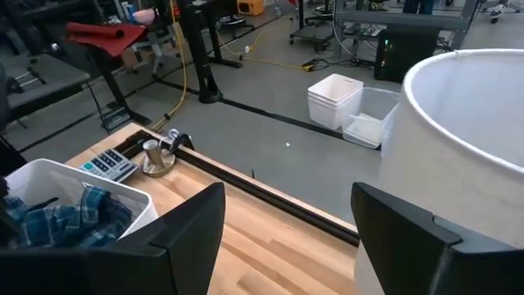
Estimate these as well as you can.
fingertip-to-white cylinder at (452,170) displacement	0.080 metres right, 0.000 metres up, 0.021 metres forward
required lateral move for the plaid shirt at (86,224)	left
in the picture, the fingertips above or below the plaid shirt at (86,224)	above
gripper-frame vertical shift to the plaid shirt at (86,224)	0.177 metres down
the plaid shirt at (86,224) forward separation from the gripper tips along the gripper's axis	0.217 metres
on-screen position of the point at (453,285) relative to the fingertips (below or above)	below
